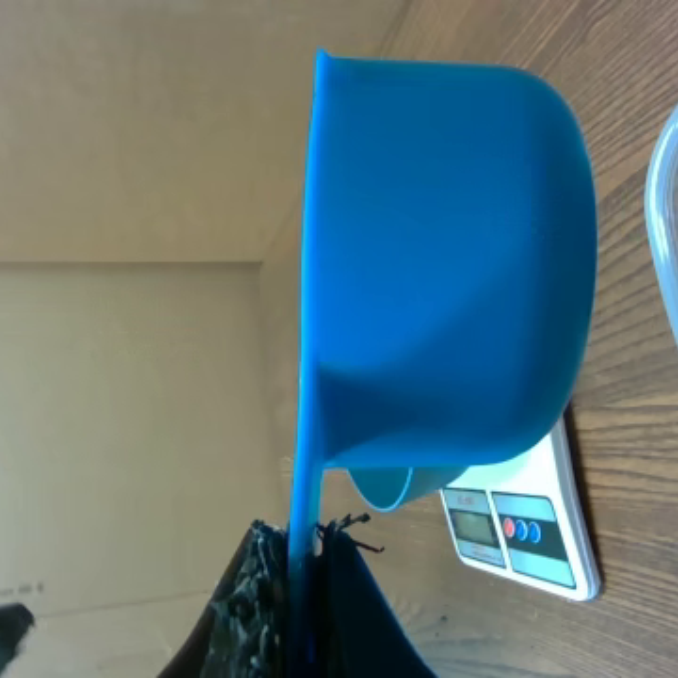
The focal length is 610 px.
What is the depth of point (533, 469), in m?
0.37
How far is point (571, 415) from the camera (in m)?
0.37
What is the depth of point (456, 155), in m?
0.09
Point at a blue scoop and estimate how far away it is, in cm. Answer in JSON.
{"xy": [452, 206], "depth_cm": 8.8}
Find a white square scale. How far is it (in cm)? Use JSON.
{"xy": [515, 516], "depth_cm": 39.6}
